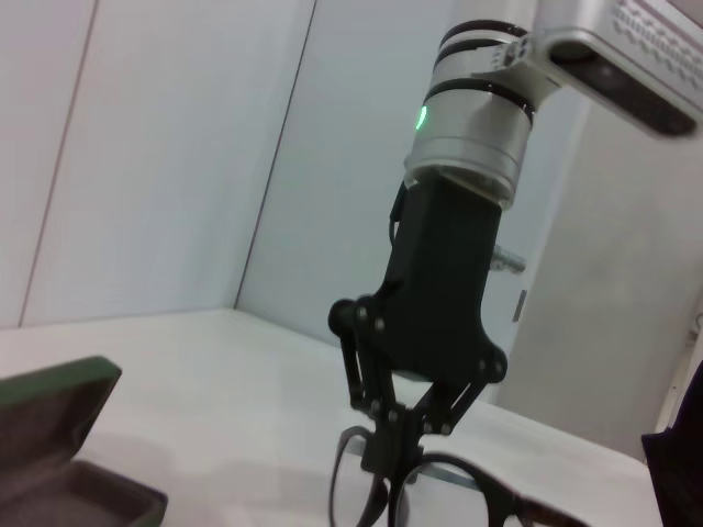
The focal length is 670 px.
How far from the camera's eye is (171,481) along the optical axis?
438 mm

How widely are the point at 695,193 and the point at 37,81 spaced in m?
1.582

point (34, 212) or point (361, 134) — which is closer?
point (34, 212)

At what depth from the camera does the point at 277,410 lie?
2.053 ft

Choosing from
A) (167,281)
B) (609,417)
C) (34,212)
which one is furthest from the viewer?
(609,417)

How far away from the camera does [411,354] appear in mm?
316

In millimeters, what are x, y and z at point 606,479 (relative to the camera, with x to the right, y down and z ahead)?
(272, 221, 700)

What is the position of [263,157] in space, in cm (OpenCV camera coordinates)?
(-11.6, -15.6, 95.9)

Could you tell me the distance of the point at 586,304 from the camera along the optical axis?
5.829 ft

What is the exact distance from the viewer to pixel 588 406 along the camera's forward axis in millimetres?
1793

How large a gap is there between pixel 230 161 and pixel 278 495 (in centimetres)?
52.6

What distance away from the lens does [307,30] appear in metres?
0.961

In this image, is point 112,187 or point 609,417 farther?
point 609,417

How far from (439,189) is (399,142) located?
61.5cm

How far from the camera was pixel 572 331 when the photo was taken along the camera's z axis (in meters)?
1.789

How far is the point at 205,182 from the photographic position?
2.776 ft

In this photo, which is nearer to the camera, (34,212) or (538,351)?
(34,212)

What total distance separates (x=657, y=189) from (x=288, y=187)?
1.135 metres

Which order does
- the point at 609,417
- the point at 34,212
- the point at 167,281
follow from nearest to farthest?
1. the point at 34,212
2. the point at 167,281
3. the point at 609,417

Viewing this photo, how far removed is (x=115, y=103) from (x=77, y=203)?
0.348ft

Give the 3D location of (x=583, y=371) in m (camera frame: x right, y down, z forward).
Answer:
(0.636, 0.280, 1.790)

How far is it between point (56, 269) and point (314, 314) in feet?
1.305

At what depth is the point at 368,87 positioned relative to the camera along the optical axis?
935mm
